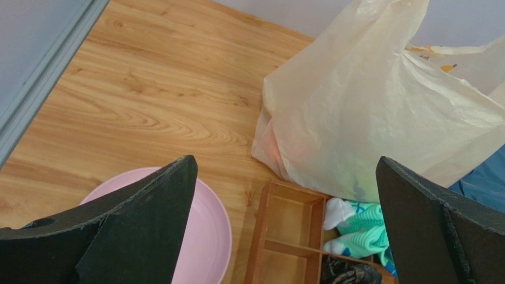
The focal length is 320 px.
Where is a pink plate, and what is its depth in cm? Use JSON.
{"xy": [206, 247], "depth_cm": 43.2}
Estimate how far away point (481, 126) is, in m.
0.363
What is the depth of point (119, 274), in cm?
8.1
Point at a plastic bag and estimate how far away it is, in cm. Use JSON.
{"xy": [372, 97], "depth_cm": 36.3}
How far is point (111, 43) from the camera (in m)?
0.555
